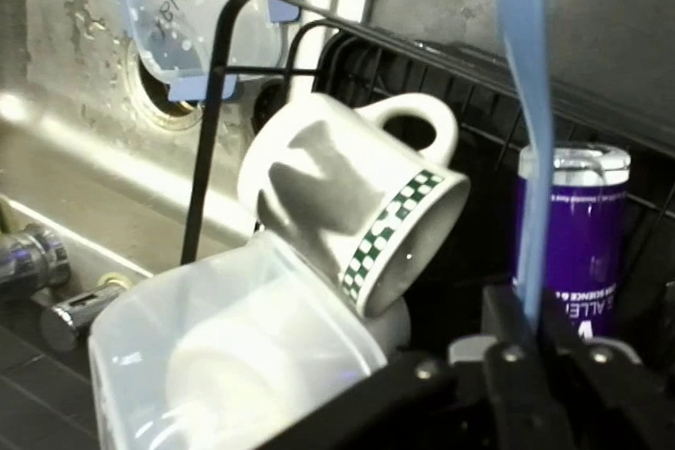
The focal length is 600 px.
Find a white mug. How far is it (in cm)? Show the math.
Location: (358, 198)
Endpoints: (274, 115), (444, 240)
Span in pixels = √((444 − 274)² + (240 − 115)²) = 211 px
Actual span ≈ 9.6 cm
Distance from the camera = focal length × actual span / span in pixels = 600 × 9.6 / 211 = 27.3 cm
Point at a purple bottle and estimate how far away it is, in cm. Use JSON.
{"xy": [591, 165], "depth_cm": 24.9}
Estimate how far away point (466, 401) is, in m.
0.120
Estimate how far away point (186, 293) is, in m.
0.285
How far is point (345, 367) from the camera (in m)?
0.239
